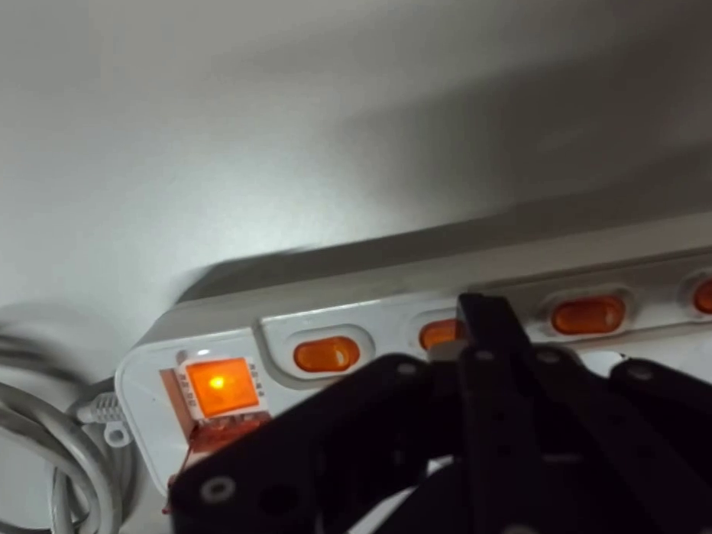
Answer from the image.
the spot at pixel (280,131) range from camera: 19.7 cm
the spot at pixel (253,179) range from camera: 20.4 cm
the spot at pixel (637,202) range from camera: 19.1 cm
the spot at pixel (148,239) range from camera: 21.8 cm
